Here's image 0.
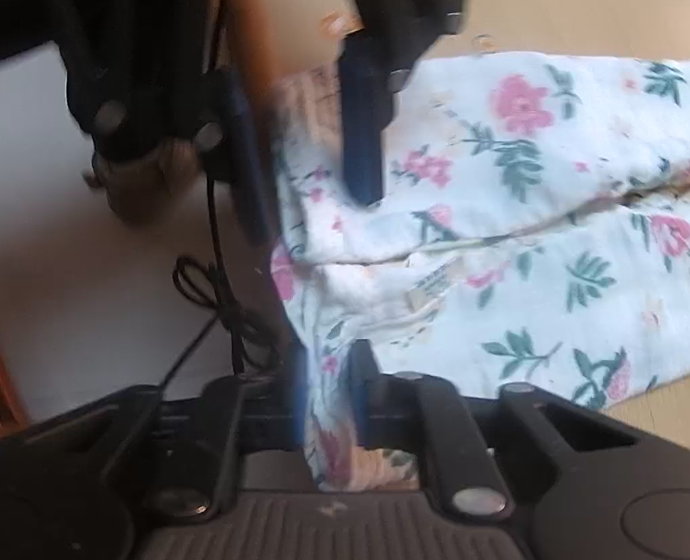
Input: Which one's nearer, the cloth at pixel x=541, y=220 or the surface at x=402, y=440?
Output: The surface at x=402, y=440.
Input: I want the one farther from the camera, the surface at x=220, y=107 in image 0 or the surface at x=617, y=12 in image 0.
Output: The surface at x=617, y=12 in image 0.
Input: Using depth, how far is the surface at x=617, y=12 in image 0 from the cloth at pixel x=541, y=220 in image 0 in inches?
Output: 7.2 inches.
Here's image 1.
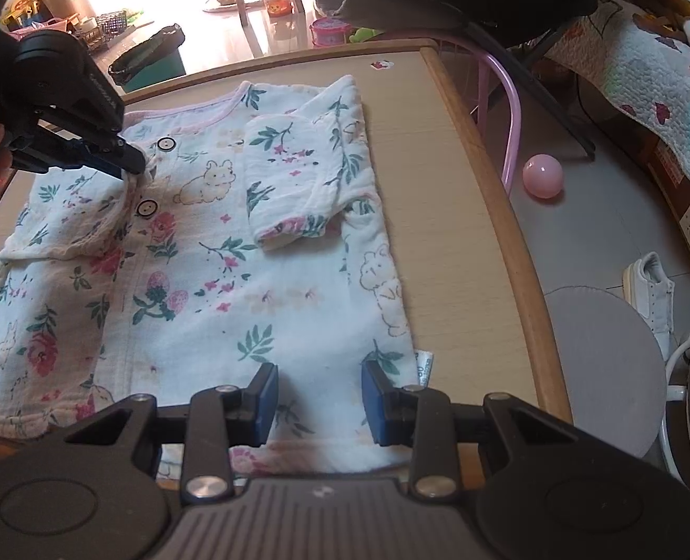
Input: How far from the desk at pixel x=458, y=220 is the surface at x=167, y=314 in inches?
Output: 6.8 inches.
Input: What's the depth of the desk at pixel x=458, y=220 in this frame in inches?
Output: 8.6 inches.
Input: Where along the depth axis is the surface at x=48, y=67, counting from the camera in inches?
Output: 5.0 inches.
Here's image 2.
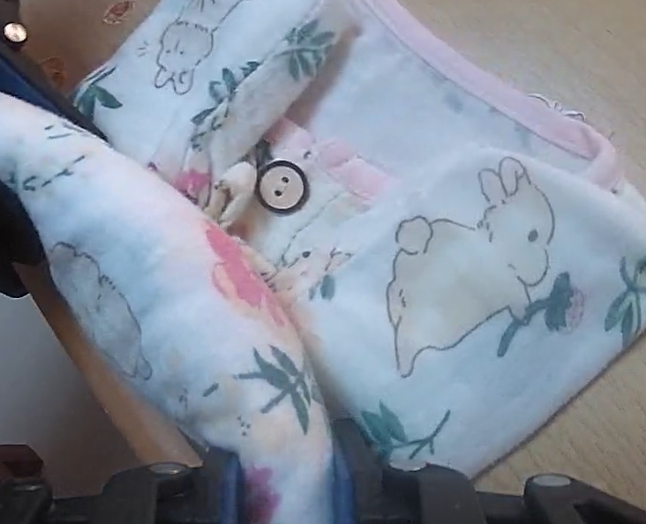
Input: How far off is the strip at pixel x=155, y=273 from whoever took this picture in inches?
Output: 6.0 inches.
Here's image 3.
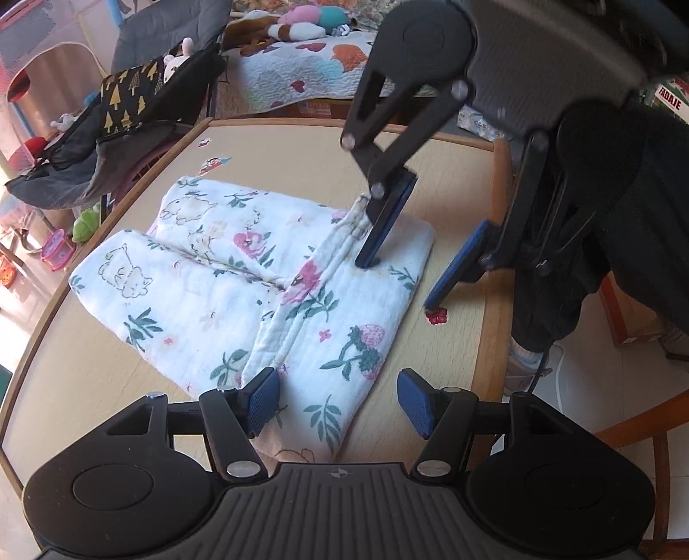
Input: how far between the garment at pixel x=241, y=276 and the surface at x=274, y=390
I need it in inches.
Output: 3.0 inches.
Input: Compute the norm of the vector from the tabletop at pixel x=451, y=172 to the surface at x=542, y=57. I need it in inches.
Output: 7.2 inches.
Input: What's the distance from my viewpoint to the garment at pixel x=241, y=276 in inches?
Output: 7.1 inches.
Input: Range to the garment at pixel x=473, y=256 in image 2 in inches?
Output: 6.8 inches.
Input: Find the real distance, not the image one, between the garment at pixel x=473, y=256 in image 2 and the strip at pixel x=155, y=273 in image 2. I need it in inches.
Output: 3.2 inches.
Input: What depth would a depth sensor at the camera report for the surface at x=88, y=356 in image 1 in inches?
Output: 7.5 inches.
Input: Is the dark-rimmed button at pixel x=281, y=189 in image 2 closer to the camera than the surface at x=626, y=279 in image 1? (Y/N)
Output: Y.
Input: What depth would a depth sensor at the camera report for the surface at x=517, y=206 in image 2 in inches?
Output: 6.7 inches.
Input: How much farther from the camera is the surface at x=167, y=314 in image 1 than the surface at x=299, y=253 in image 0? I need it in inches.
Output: 1.3 inches.
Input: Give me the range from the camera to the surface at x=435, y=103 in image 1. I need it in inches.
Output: 11.1 inches.
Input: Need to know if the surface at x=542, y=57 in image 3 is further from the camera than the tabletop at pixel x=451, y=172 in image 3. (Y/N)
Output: N.
